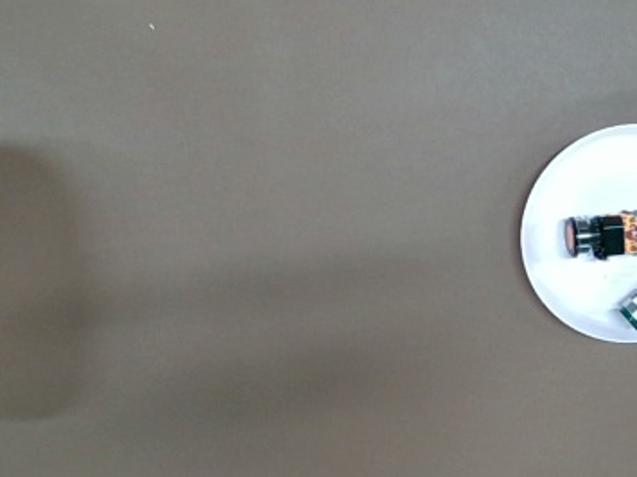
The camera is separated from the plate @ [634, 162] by 56.0 cm.
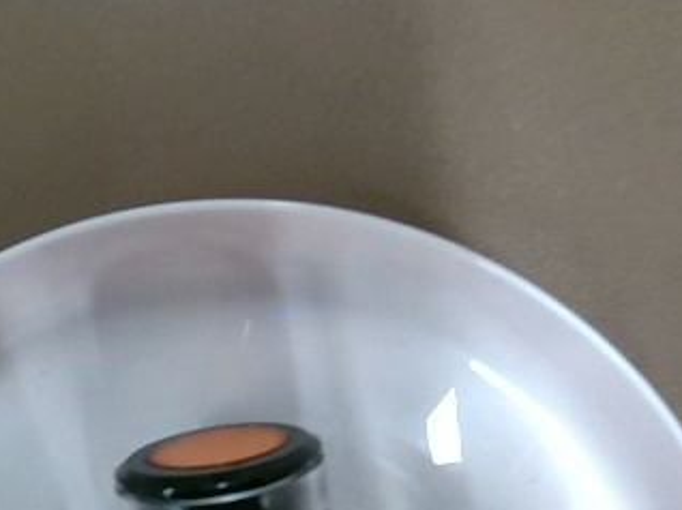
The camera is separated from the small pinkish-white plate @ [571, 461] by 14.8 cm.
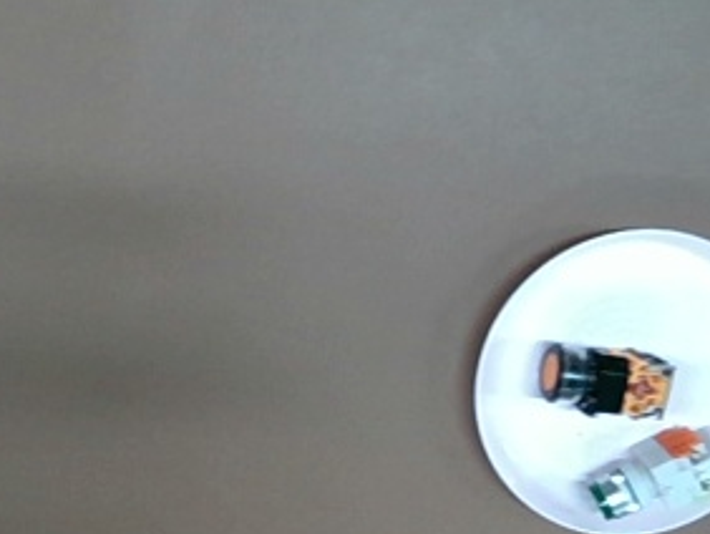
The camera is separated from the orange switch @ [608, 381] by 55.2 cm.
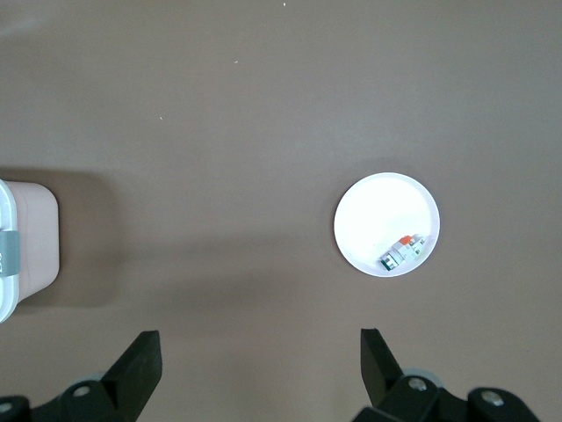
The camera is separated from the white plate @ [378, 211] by 60.6 cm.
